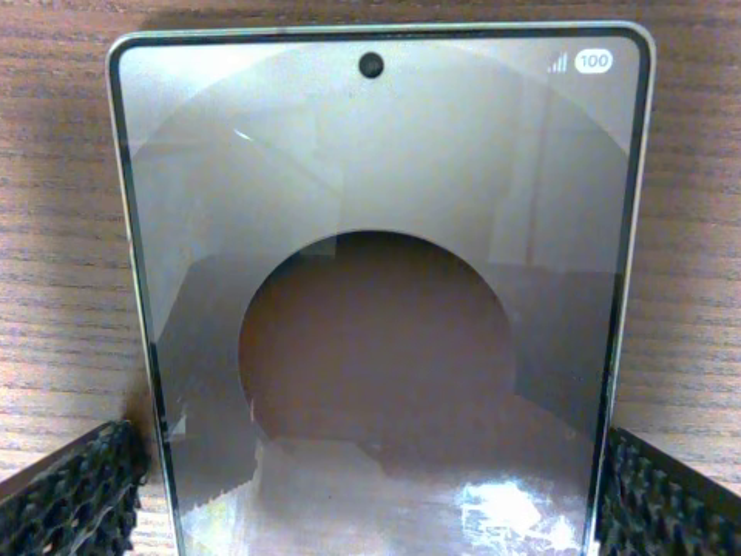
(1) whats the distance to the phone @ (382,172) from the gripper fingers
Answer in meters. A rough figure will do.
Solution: 0.05 meters.
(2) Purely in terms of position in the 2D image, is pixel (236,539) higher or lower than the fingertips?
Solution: Lower.
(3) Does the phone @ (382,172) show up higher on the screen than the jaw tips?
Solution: Yes.
